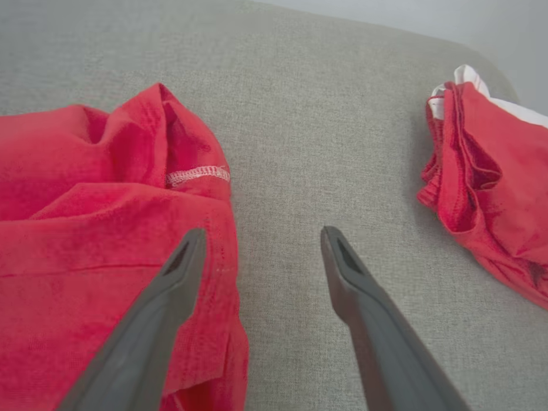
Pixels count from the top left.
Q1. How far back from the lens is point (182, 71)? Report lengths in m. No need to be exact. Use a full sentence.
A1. The depth of point (182, 71) is 0.24 m.

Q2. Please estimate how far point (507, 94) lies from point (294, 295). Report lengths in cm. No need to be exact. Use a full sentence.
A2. The vector from point (507, 94) to point (294, 295) has a length of 36 cm.

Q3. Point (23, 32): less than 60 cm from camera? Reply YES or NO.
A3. YES

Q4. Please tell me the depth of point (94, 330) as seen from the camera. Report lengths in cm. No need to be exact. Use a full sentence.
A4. The z-distance from the camera to point (94, 330) is 13 cm.

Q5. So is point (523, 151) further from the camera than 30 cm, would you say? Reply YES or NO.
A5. NO

